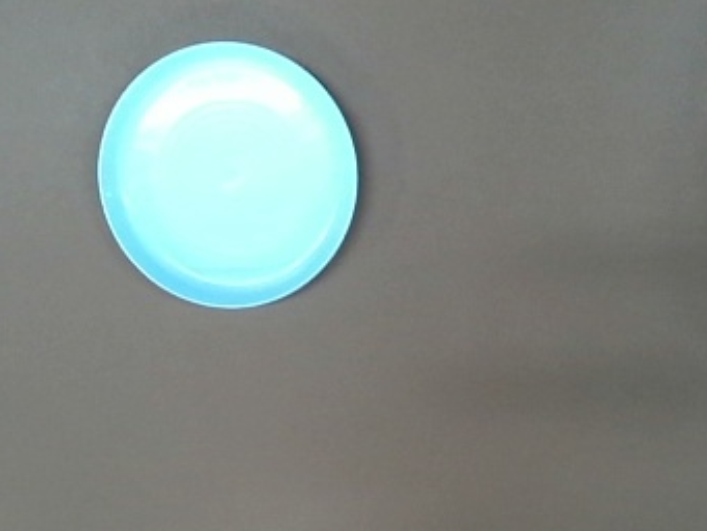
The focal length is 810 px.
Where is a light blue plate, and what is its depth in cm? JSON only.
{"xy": [227, 144], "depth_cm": 57.5}
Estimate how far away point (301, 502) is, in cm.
63.6
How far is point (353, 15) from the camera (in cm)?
55.6
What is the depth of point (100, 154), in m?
0.57
